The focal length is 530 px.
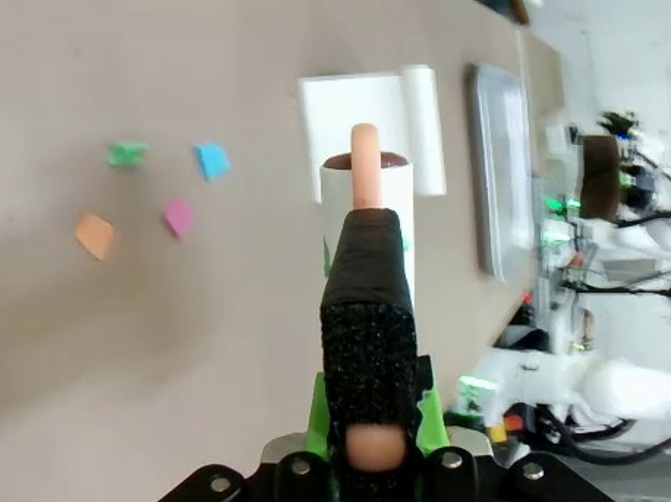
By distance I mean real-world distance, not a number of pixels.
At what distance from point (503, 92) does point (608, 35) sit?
3.062m

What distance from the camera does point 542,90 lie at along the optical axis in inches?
88.68

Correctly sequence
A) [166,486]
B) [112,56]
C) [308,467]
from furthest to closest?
[166,486]
[112,56]
[308,467]

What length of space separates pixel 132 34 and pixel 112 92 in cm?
4.0

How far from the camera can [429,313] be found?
2.143ft

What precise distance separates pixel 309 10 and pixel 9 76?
11.06 inches

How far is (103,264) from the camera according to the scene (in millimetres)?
273

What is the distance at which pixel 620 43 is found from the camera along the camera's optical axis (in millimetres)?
3214

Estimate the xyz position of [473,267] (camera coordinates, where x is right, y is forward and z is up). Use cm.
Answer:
(21.2, 79.8, -2.6)

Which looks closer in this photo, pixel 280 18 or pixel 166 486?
pixel 166 486

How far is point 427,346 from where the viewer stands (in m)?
0.648

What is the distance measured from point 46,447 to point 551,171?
7.998ft

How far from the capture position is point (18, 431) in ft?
0.739

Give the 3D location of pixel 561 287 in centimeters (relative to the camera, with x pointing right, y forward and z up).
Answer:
(110.7, 244.4, -18.6)

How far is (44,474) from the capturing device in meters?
0.236

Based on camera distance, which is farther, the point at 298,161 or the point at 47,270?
the point at 298,161

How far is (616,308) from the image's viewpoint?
3629mm

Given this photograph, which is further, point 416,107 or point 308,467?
point 416,107

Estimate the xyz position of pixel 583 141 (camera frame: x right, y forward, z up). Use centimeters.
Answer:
(46.8, 91.2, 20.3)

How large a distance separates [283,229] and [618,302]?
3.890 m

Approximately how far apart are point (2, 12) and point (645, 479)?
4311 millimetres

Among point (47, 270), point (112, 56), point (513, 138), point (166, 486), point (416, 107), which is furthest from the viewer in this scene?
point (513, 138)

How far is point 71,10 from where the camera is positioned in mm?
242
